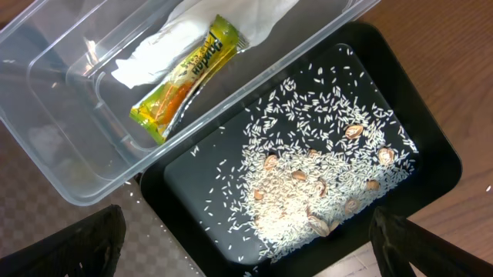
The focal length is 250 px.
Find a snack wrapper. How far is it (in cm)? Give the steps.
Position in the image: (156, 111)
Edge pixels: (145, 128), (236, 30)
Apparent span = sqrt((236 - 145)**2 + (128 - 30)**2) = 134 px
Real span ~ 13.3 cm
Depth = focal length * real span / apparent span = 250 * 13.3 / 134 = 24.8 cm
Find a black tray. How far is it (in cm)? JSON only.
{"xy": [434, 180], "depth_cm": 26.0}
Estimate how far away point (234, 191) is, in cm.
28.2
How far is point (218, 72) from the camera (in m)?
0.26
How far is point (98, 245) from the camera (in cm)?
8.3
